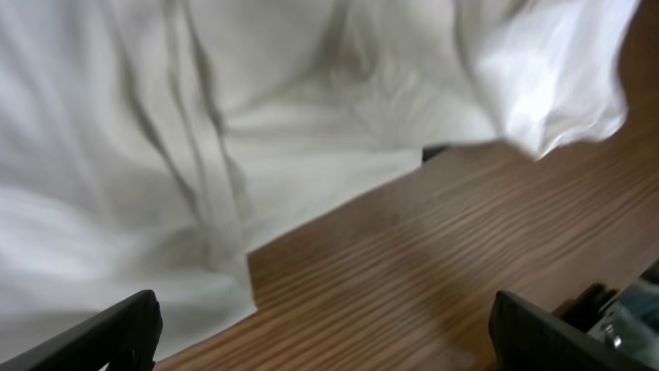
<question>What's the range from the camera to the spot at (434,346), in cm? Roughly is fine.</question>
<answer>27cm</answer>
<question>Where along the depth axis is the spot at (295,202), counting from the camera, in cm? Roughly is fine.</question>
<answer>16cm</answer>
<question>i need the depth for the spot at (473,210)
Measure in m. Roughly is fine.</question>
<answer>0.25m</answer>
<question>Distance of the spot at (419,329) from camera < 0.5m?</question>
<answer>yep</answer>
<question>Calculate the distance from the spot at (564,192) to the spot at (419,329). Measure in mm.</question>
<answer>193mm</answer>
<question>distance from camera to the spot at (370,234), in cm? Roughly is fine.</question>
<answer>21cm</answer>
